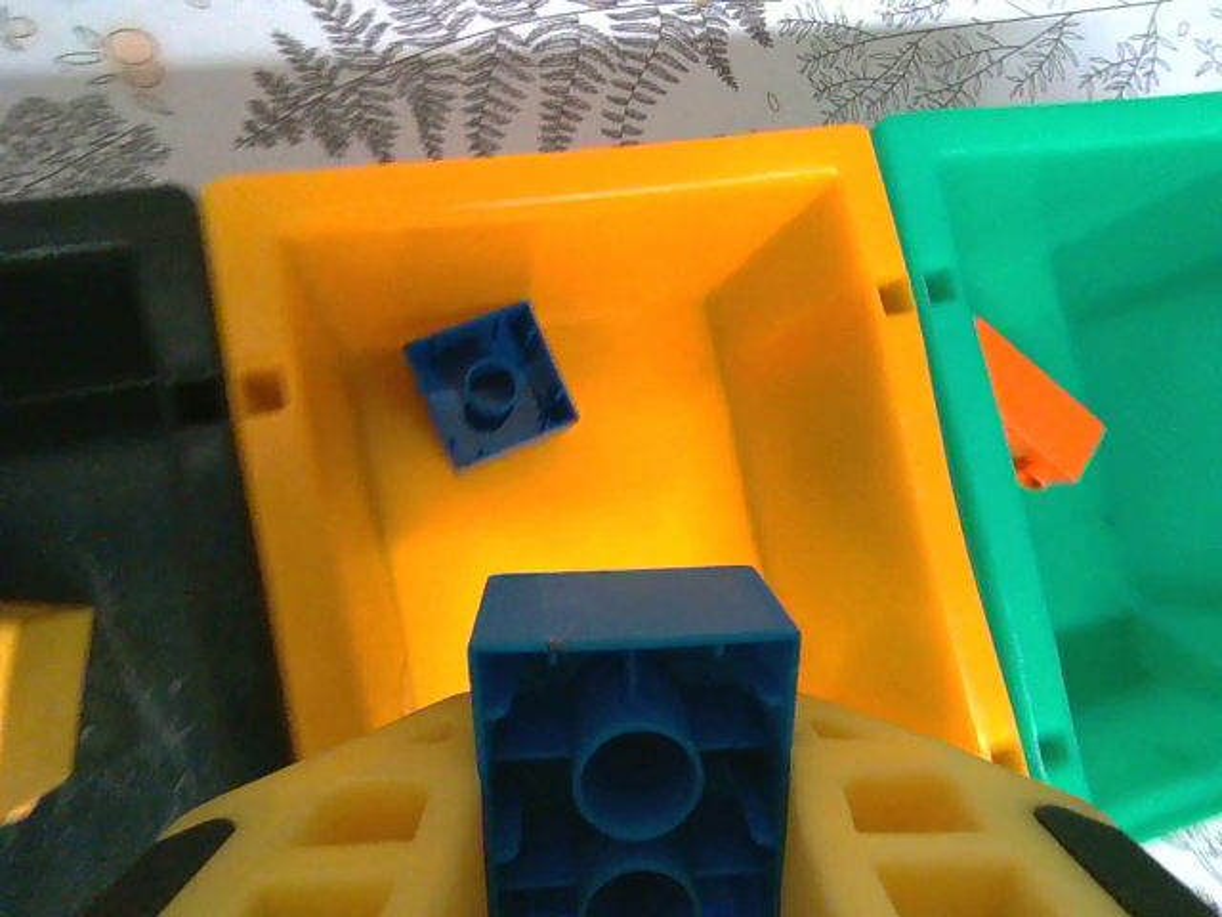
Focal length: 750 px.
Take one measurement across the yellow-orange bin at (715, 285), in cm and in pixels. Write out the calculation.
True size ≈ 11.9 cm
Edge pixels: (252, 505), (941, 447)
Size in the image = √((941 - 252)² + (505 - 447)²) = 691 px
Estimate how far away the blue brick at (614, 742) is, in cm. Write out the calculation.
True size ≈ 2.9 cm
Edge pixels: (476, 742), (789, 742)
Size in the image = 789 - 476 = 313 px
Distance = focal length · true size / size in the image = 750 · 2.9 / 313 = 6.9 cm
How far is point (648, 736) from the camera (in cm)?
7.5
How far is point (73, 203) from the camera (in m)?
0.11
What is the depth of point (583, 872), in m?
0.07
